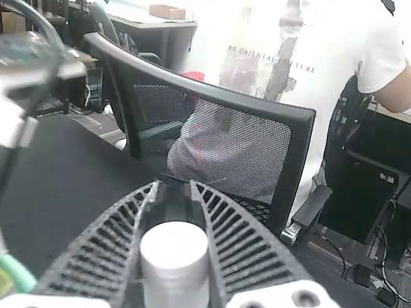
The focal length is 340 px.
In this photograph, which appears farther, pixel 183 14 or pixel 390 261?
pixel 183 14

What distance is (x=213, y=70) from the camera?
0.75 metres

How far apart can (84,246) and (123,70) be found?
0.59 meters

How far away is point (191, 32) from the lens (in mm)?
2386

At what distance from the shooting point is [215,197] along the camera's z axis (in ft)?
0.39

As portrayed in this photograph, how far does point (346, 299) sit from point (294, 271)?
0.41 m

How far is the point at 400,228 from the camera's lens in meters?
1.49

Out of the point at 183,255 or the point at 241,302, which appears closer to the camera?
the point at 241,302

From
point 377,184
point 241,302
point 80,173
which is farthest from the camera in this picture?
point 377,184

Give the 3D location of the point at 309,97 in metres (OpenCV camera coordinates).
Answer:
(0.204, -0.111, 0.665)

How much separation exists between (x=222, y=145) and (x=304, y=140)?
181 mm

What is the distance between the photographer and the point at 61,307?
7.3cm

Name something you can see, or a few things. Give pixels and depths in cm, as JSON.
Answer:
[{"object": "glue stick", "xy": [174, 259], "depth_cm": 10.1}]

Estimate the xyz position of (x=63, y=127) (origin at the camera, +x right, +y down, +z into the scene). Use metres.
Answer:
(-0.296, -0.056, 0.709)

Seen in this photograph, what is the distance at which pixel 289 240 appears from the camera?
0.68m

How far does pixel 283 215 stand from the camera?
659mm

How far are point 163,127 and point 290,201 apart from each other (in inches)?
11.73

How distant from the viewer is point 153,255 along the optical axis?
0.10 metres
